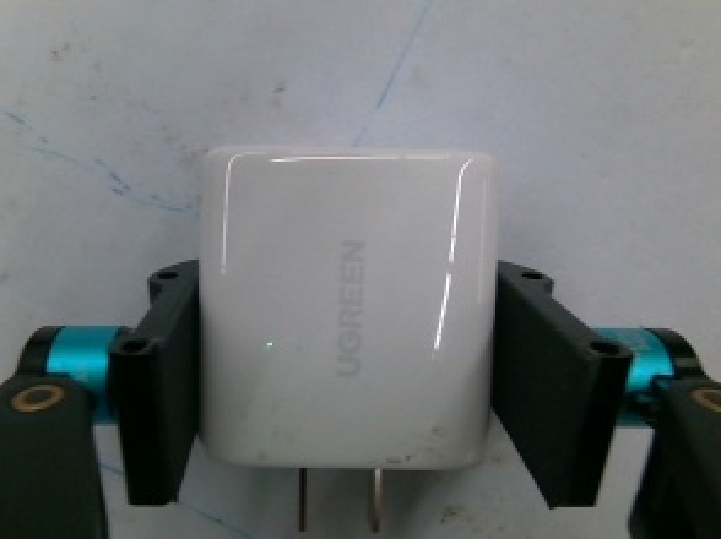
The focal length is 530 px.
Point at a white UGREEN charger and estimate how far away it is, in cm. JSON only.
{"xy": [349, 243], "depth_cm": 7.1}
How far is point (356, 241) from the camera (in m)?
0.071
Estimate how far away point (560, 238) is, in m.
0.107
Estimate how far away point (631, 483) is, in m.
0.108
